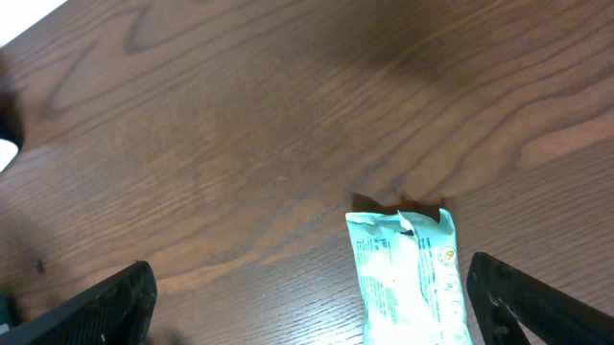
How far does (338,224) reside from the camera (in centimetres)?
25.8

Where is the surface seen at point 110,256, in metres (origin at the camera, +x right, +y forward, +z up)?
(-0.200, 0.320, -0.088)

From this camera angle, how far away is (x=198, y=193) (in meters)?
0.294

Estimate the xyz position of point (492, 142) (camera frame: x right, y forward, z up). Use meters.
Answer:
(0.139, 0.228, 0.021)

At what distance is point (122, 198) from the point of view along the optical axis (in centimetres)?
31.8

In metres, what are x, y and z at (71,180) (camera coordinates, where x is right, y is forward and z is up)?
(-0.254, 0.337, -0.010)

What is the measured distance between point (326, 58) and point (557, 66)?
0.169 metres

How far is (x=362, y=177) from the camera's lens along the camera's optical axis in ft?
0.832

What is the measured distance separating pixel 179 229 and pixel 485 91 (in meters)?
0.288

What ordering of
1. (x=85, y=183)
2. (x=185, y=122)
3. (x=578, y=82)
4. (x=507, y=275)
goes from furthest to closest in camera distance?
(x=85, y=183)
(x=185, y=122)
(x=578, y=82)
(x=507, y=275)

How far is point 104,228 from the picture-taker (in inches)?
12.74

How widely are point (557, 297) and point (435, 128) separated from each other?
7.63 inches

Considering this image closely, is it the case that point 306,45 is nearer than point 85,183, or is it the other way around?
point 306,45

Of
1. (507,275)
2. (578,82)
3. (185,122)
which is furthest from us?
(185,122)

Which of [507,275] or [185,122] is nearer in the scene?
[507,275]

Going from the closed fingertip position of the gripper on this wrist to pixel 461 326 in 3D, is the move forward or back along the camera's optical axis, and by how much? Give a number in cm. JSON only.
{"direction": "forward", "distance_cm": 11.5}

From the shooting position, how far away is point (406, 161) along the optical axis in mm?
245

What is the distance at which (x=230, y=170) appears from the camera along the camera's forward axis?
286mm

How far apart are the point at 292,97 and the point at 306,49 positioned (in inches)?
1.70

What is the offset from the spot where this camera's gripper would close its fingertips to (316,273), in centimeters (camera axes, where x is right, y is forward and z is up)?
(1.0, 16.7, -5.1)

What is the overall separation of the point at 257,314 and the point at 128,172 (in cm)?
19.2

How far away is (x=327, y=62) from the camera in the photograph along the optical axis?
10.40 inches

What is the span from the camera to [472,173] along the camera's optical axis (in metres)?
0.232

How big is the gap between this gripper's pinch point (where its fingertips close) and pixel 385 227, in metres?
0.146

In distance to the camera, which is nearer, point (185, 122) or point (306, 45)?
point (306, 45)

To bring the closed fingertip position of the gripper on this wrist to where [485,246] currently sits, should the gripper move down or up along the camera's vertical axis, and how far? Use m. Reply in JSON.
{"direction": "down", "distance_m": 0.021}

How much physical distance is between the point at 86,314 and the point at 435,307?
0.210m
